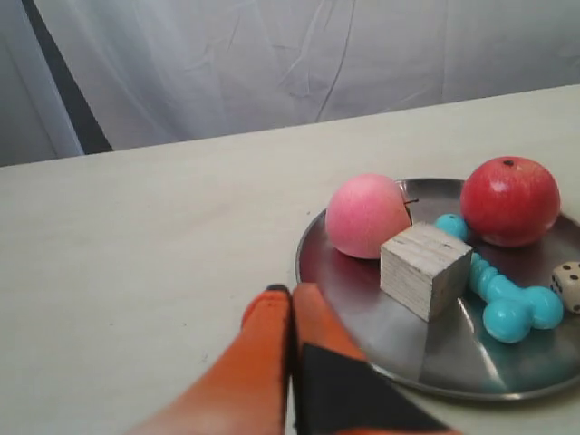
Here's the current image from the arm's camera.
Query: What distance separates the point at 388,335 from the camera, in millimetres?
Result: 352 millimetres.
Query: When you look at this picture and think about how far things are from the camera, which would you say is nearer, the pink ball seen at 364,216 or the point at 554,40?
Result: The pink ball seen at 364,216.
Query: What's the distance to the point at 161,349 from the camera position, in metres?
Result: 0.367 metres.
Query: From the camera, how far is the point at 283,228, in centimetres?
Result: 48.9 centimetres.
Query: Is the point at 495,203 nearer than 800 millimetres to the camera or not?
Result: Yes.
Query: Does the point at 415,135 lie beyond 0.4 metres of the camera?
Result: Yes.
